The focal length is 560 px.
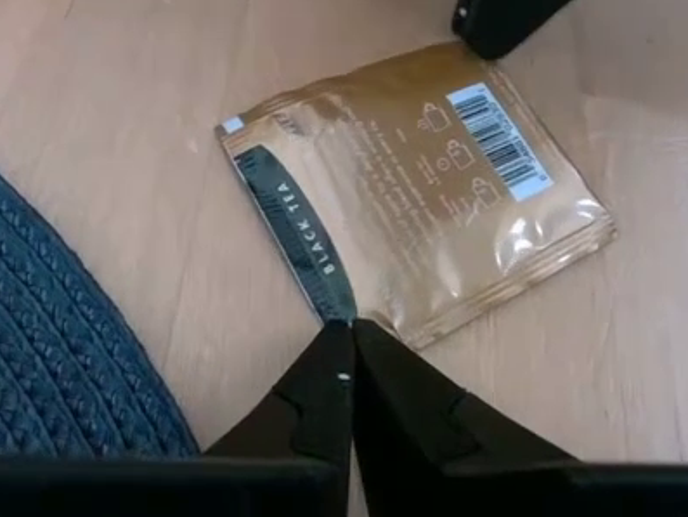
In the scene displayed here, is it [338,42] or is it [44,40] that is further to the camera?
[338,42]

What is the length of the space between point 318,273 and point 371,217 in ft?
0.05

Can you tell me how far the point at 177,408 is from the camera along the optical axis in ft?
0.26

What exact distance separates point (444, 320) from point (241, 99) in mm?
54

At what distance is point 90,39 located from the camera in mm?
99

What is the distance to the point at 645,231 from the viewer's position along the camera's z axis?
11.0cm

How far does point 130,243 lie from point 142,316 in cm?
1.2

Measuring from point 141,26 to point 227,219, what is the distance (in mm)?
46

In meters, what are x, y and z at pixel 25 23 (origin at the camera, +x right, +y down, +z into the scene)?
(-0.059, -0.043, 0.097)

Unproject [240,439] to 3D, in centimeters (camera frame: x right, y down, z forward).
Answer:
(-1.2, 2.0, 6.2)

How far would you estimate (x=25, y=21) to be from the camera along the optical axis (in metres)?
0.10

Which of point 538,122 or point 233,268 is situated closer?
point 233,268

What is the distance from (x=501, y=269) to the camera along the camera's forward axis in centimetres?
9.9

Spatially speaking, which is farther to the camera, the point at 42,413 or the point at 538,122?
the point at 538,122

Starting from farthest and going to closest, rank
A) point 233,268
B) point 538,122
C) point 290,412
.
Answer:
point 538,122, point 233,268, point 290,412

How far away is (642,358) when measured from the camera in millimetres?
101

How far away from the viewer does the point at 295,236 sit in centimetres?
9.4

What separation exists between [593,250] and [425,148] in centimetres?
3.5

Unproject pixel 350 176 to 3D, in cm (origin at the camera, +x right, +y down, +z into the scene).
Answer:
(0.1, -1.5, 10.0)

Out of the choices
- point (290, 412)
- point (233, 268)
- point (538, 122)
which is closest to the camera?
point (290, 412)

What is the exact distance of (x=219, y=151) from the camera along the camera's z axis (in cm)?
9.7

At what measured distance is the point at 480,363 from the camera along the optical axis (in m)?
0.10

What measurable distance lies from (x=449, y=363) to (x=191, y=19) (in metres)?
0.08
